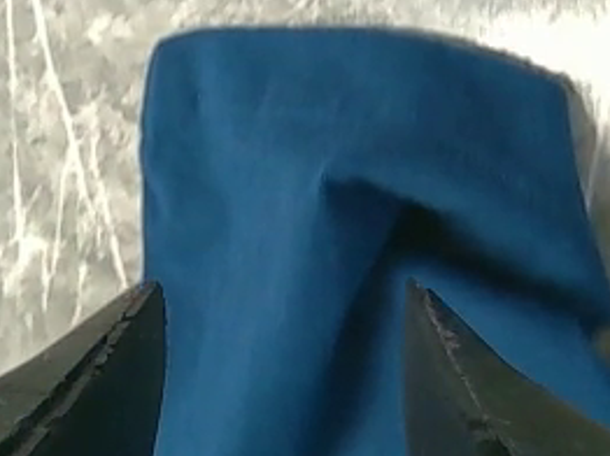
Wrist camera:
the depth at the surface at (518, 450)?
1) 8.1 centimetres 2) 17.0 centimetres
1)
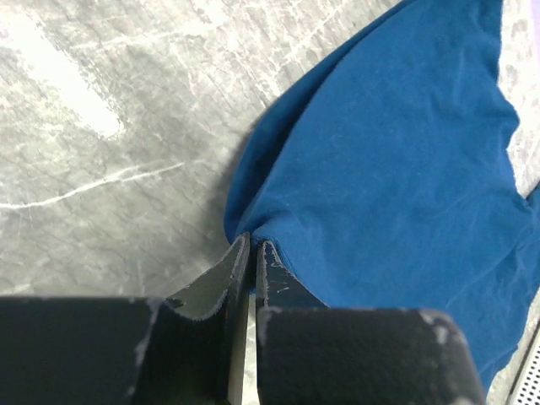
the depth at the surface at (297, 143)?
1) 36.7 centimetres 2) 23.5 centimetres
2)
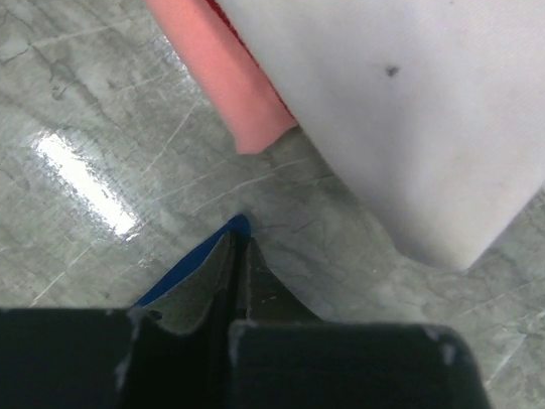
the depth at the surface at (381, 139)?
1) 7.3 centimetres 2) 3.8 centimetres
1)
